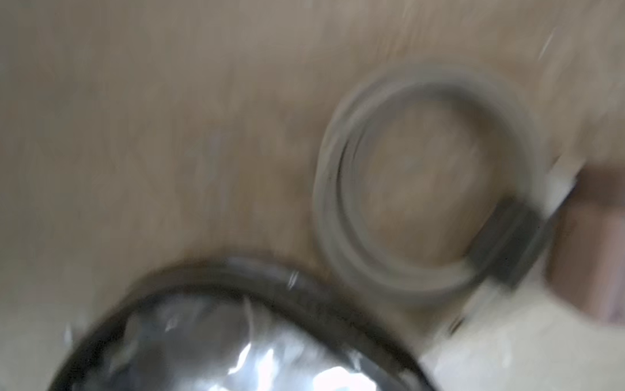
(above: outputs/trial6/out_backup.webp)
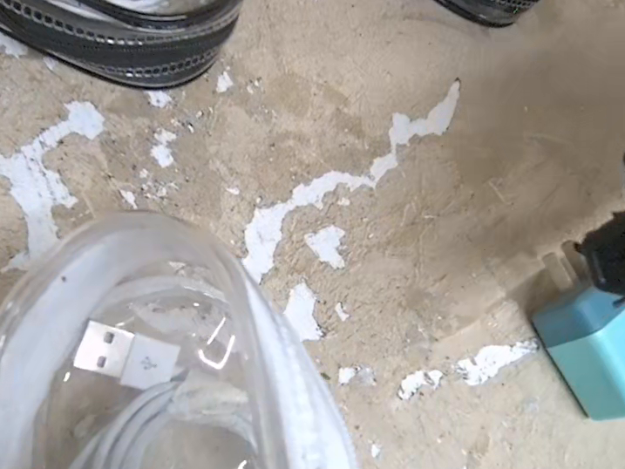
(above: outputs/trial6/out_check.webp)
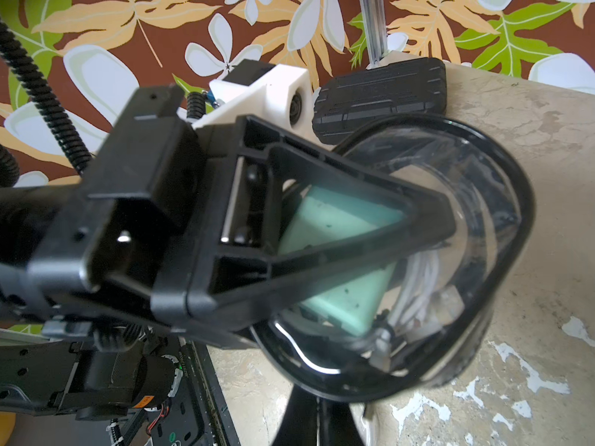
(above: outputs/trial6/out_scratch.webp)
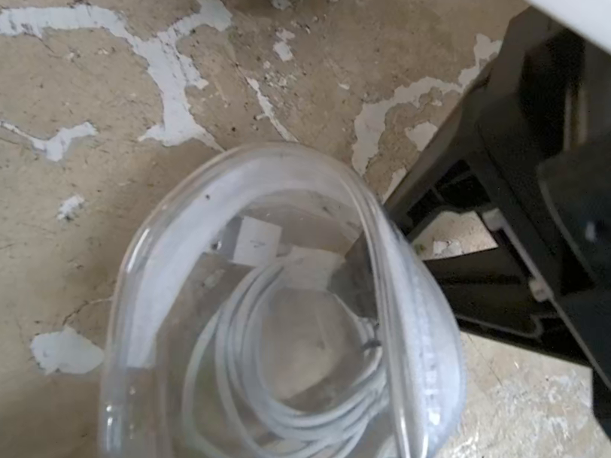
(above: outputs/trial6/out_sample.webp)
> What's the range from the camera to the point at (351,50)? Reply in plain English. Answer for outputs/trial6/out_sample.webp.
Measured from the camera, the point at (351,50) is 0.210 meters away.
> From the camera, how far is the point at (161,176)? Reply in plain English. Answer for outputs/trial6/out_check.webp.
The camera sees the point at (161,176) at a depth of 0.200 meters.
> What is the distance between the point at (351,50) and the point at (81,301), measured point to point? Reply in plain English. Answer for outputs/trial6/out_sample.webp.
In the real scene, the point at (351,50) and the point at (81,301) are separated by 0.130 meters, point to point.
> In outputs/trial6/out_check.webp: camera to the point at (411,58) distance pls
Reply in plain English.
The point at (411,58) lies at roughly 0.268 meters from the camera.
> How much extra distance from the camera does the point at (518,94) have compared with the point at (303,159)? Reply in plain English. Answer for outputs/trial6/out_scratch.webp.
The distance from the camera to the point at (518,94) minus the distance to the point at (303,159) comes out to 0.322 meters.
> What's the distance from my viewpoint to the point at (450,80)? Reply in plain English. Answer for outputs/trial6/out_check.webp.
The camera is separated from the point at (450,80) by 0.273 meters.
